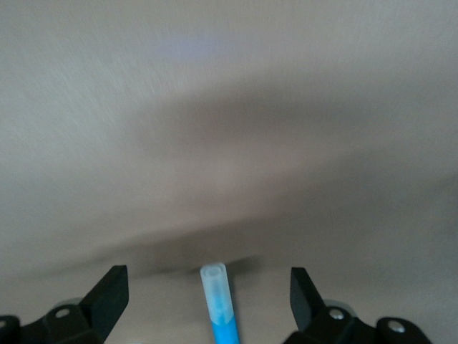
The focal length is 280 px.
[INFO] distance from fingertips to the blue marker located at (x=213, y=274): 0.8 centimetres.
